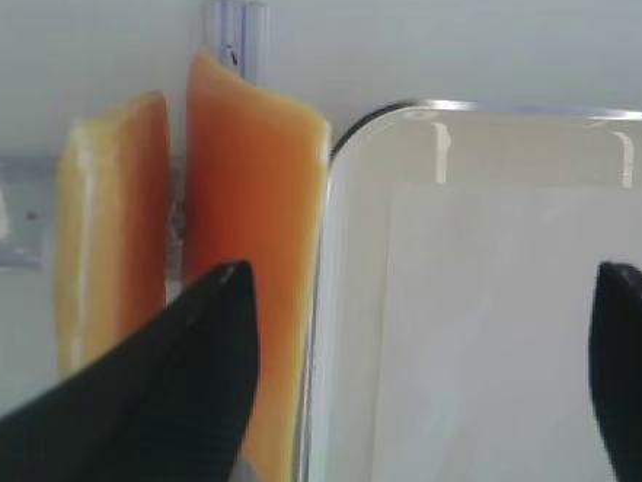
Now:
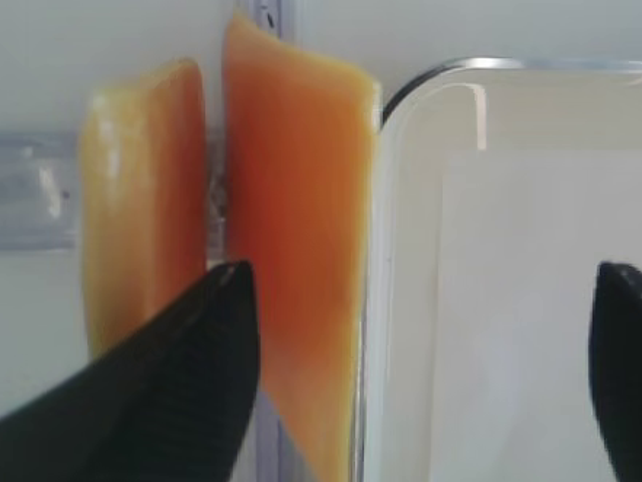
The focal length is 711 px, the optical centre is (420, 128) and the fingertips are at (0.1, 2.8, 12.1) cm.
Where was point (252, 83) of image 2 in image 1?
[214, 116]
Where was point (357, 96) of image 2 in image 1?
[309, 133]
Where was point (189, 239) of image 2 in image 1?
[151, 260]
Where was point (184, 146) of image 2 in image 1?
[150, 173]
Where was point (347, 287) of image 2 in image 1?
[295, 304]
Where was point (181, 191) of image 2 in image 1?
[145, 215]
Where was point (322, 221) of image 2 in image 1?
[274, 244]
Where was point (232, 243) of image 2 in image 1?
[189, 264]
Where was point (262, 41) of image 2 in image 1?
[226, 77]
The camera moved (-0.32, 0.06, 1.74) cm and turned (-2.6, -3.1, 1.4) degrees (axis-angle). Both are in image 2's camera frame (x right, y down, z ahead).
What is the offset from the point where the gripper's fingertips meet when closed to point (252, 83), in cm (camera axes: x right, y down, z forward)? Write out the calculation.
In image 1: (214, 116)
Lens distortion: small
Corrected for the turn = (214, 116) rotated by (2.6, 3.1, -1.4) degrees = (254, 89)
Parallax in y = 89 − 83 = 6 px, too small to triangulate
Depth ≈ 17.1 cm
Right of the camera = (x − centre x) × depth / focal length = (252 − 420) × 17.1 / 711 = -4.0 cm
Down from the camera = (y − centre y) × depth / focal length = (83 − 128) × 17.1 / 711 = -1.1 cm
From the fingertips = (right, down, depth) − fingertips = (-4.0, -1.1, 17.1) − (0.1, 2.8, 12.1) = (-4.1, -3.9, 5.0) cm
Between the fingers? no
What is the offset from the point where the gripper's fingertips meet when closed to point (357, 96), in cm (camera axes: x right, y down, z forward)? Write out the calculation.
In image 1: (309, 133)
Lens distortion: small
Corrected for the turn = (309, 133) rotated by (2.6, 3.1, -1.4) degrees = (348, 103)
Parallax in x = 348 − 357 = -9 px, too small to triangulate
Depth ≈ 12.5 cm
Right of the camera = (x − centre x) × depth / focal length = (357 − 420) × 12.5 / 711 = -1.1 cm
Down from the camera = (y − centre y) × depth / focal length = (96 − 128) × 12.5 / 711 = -0.6 cm
From the fingertips = (right, down, depth) − fingertips = (-1.1, -0.6, 12.5) − (0.1, 2.8, 12.1) = (-1.2, -3.4, 0.4) cm
Between the fingers? no
